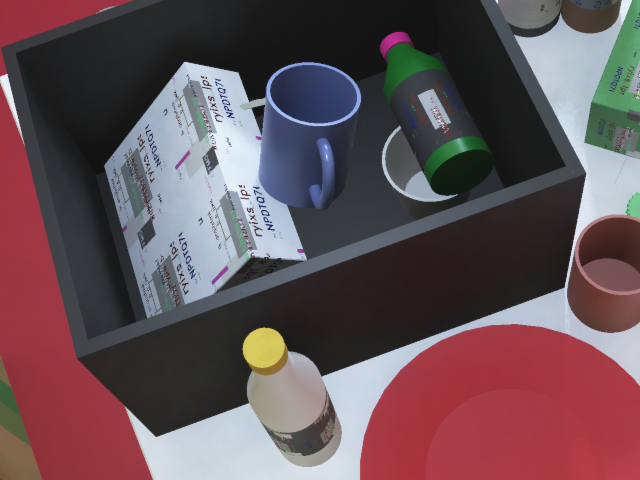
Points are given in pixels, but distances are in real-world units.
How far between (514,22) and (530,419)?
412 mm

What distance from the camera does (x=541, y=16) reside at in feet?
3.58

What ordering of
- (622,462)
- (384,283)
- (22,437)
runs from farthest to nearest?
1. (22,437)
2. (622,462)
3. (384,283)

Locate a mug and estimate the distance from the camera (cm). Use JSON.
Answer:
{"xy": [306, 144], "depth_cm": 86.8}

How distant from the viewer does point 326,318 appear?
2.889 feet

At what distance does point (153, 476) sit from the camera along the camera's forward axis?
97.5cm

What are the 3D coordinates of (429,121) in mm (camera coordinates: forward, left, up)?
(931, -94, 102)

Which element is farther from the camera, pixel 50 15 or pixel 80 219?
pixel 50 15

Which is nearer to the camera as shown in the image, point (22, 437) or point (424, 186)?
point (424, 186)

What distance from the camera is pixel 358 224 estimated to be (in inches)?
41.45

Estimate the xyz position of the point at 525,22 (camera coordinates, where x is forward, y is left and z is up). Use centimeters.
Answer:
(110.1, -20.9, 22.1)

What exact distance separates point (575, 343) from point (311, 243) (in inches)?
10.51

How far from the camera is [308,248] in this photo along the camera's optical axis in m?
1.05

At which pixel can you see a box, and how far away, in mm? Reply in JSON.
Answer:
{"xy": [198, 194], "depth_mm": 942}

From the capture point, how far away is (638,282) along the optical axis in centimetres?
98.9

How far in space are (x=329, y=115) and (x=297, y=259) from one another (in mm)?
129

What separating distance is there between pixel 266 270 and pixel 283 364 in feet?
0.50

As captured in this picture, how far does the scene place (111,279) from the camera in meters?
0.99

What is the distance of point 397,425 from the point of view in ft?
3.12
